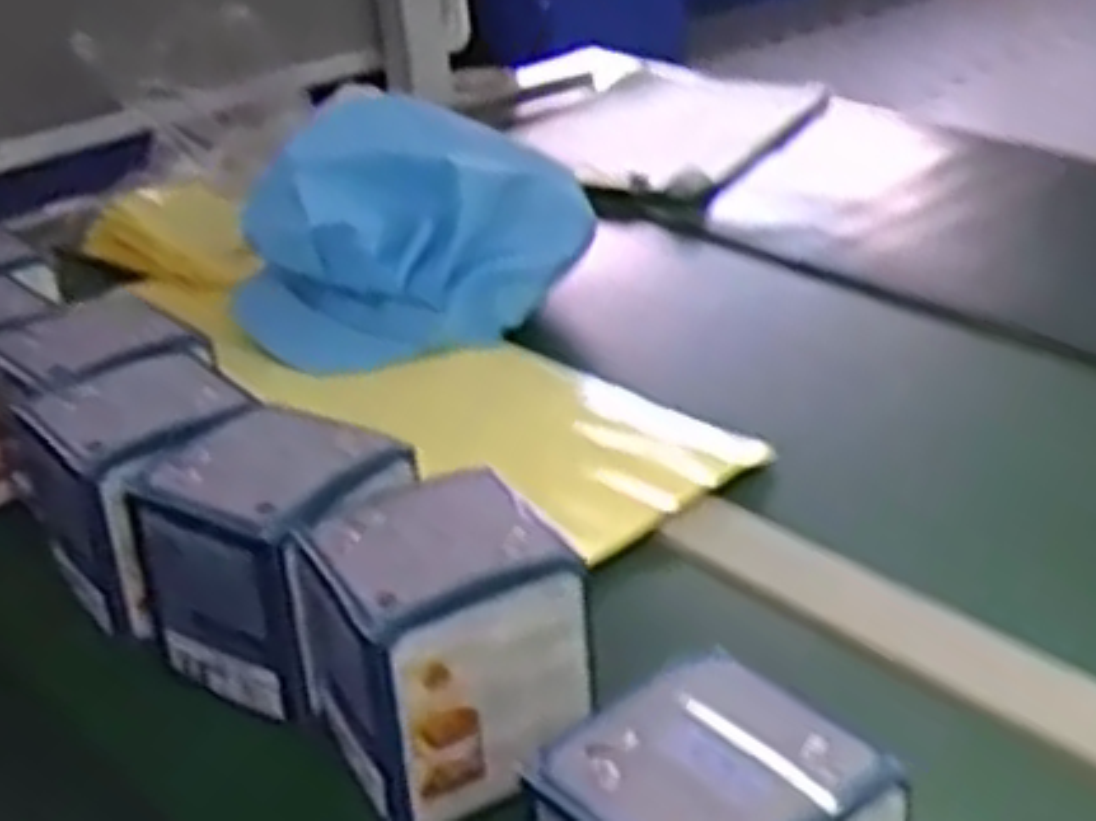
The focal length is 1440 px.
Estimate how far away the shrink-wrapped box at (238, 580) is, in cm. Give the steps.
Opposite edges: (311, 413), (183, 677)
True size ≈ 11.9 cm
Size in the image = sqrt((311 - 183)^2 + (677 - 413)^2) = 293 px
Distance from the camera = focal length * true size / size in the image = 1440 * 11.9 / 293 = 58.5 cm
